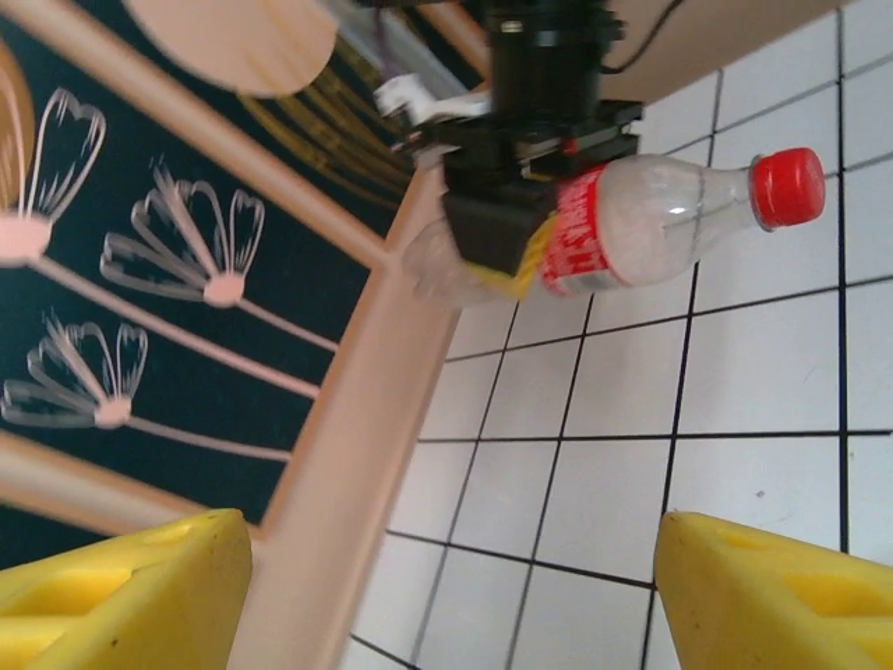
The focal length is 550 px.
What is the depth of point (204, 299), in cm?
52.9
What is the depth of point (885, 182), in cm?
36.1
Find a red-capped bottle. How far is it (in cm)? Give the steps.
Location: (639, 217)
Endpoints: (673, 159), (688, 267)
Span in pixels = √((688 - 673)² + (267 - 159)²) = 109 px
True span ≈ 4.9 cm
Depth = focal length · true span / span in pixels = 550 · 4.9 / 109 = 24.7 cm
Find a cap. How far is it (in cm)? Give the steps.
Location: (786, 177)
Endpoints: (782, 151), (794, 223)
Span in pixels = √((794 - 782)² + (223 - 151)²) = 73 px
True span ≈ 2.8 cm
Depth = focal length · true span / span in pixels = 550 · 2.8 / 73 = 21.1 cm
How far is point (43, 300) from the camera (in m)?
0.447
